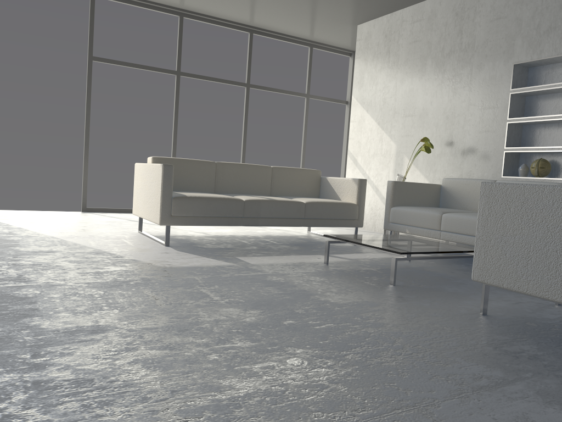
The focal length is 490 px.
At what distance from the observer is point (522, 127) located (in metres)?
4.35

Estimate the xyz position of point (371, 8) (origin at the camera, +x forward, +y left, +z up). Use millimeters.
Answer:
(5436, -1014, 2259)

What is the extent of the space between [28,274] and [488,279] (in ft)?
6.98

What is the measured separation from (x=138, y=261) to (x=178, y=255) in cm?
35

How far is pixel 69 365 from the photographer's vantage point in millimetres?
1334

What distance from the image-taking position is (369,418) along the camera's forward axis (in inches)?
45.2

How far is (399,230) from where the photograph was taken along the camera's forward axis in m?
4.19

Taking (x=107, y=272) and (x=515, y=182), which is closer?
(x=107, y=272)

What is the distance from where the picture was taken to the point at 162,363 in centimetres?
139

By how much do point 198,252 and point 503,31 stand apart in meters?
3.29

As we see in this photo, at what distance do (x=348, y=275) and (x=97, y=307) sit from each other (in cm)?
151

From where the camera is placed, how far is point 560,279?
1.82m

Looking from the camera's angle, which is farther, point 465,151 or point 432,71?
point 432,71

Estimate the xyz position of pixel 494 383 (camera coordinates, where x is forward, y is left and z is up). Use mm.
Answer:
(1408, -617, -499)

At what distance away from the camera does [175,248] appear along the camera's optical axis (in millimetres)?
3445

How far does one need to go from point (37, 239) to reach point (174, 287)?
5.47ft

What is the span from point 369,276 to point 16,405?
7.04 feet

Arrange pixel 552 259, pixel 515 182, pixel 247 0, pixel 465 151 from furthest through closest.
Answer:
1. pixel 247 0
2. pixel 465 151
3. pixel 515 182
4. pixel 552 259

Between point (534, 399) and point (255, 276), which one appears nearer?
point (534, 399)

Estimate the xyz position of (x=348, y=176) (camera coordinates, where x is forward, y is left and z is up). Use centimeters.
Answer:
(613, -85, 44)

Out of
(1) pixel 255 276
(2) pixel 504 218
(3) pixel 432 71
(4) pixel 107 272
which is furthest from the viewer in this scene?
(3) pixel 432 71

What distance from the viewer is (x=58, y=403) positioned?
3.67 feet

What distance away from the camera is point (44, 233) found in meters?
3.75
